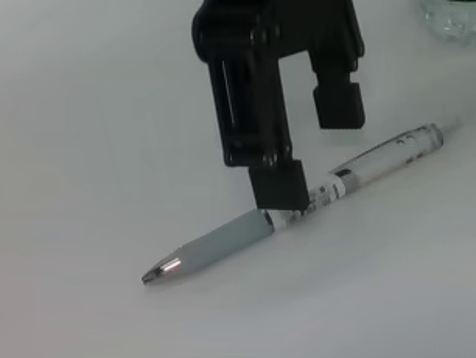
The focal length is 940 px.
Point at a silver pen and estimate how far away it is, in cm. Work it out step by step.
Pixel: (422, 142)
Endpoints: (146, 283), (457, 122)
Span in pixels = sqrt((457 - 146)^2 + (283 - 122)^2) = 350 px
Physical span: about 15.2 cm
Depth = focal length * physical span / span in pixels = 940 * 15.2 / 350 = 40.8 cm
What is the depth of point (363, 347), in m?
0.336
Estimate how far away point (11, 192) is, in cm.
43.8
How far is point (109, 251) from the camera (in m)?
0.396
